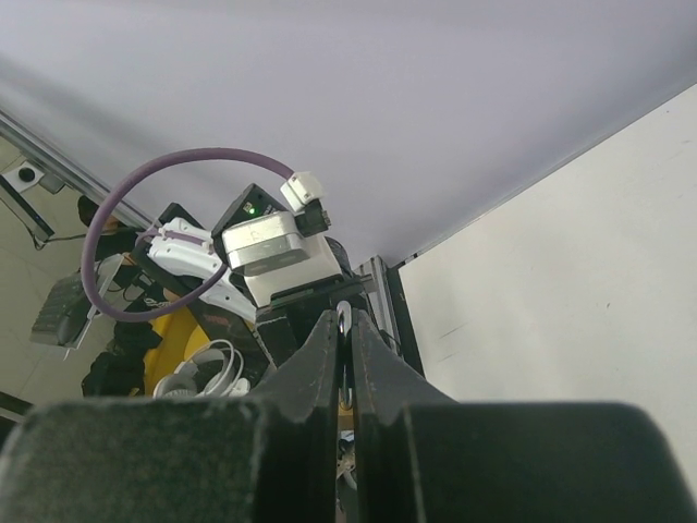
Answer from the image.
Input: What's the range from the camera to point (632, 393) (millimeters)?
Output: Along the camera's viewing axis, point (632, 393) is 461 millimeters out.
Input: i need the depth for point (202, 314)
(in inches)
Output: From the viewpoint of this photo, point (202, 314) is 40.2 inches away.
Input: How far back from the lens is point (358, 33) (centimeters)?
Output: From the viewpoint of this photo, point (358, 33) is 65.0 centimeters away.
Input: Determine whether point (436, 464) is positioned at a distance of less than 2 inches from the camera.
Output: Yep.
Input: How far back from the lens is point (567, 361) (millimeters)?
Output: Along the camera's viewing axis, point (567, 361) is 527 millimeters out.
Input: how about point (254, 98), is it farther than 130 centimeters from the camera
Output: Nope.
